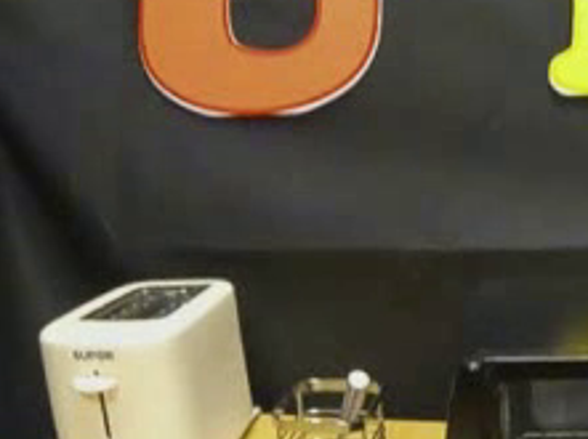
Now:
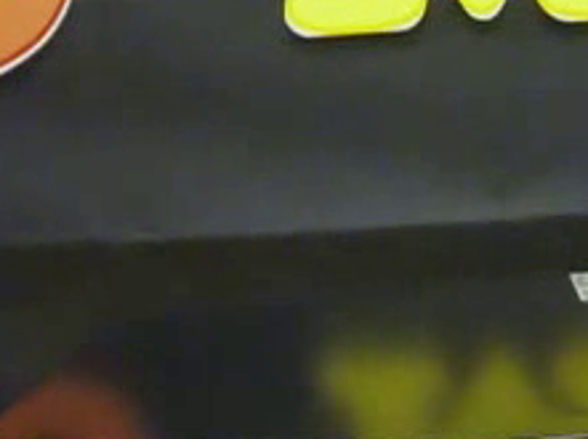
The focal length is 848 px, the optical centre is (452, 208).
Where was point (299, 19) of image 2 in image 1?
[561, 81]
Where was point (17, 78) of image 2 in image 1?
[323, 113]
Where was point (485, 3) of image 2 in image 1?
out of view
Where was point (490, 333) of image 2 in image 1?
out of view
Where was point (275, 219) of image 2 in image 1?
[542, 235]
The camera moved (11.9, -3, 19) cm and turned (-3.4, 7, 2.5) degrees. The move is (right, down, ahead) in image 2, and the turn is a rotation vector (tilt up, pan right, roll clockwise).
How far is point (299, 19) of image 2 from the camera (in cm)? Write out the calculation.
Match in image 1: (561, 81)
Lens distortion: too large to triangulate
Estimated depth: about 63.0 cm
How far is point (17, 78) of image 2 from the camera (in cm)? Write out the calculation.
Match in image 1: (323, 113)
Lens distortion: too large to triangulate
Estimated depth: about 60.6 cm
